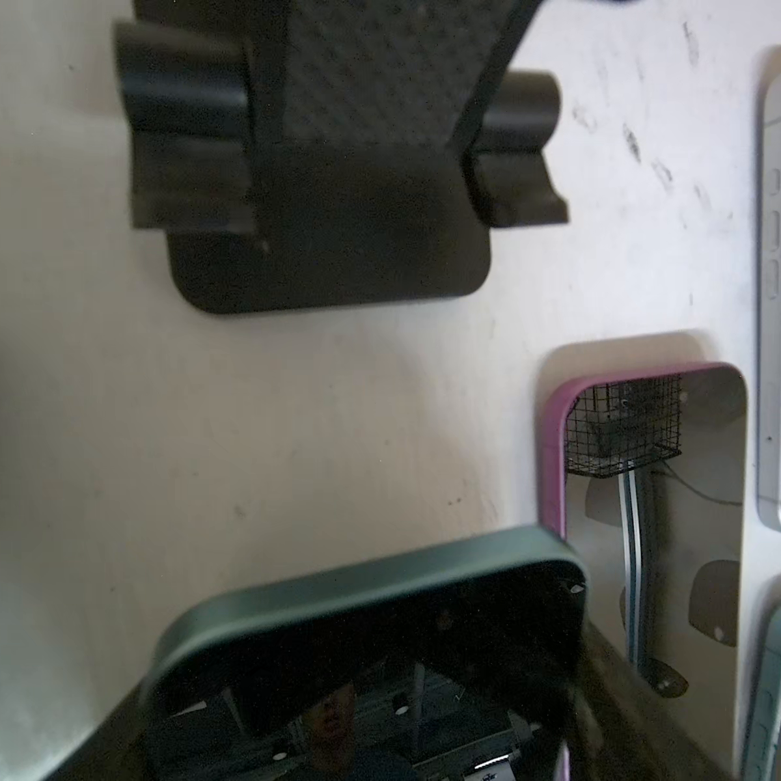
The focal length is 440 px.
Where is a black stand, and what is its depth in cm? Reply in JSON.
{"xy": [333, 223], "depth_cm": 9.1}
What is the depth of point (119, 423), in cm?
8.7
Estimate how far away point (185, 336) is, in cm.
9.0
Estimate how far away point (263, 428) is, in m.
0.10
